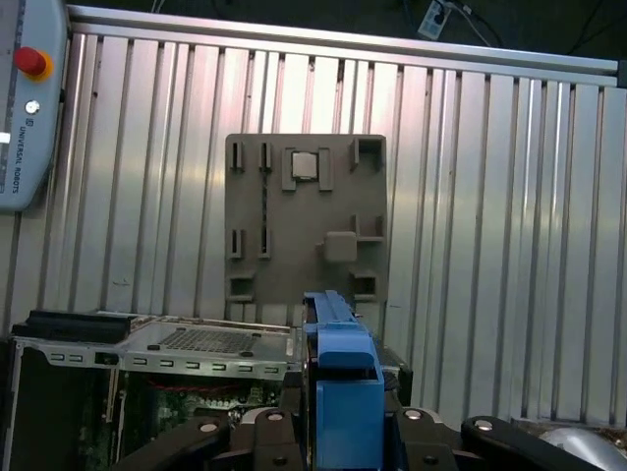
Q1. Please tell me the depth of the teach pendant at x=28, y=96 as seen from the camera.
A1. 46 cm

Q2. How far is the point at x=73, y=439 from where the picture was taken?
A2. 45 cm

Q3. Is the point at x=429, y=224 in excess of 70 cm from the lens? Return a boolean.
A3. false

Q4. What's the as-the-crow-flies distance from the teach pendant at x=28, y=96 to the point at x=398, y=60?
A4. 47 cm

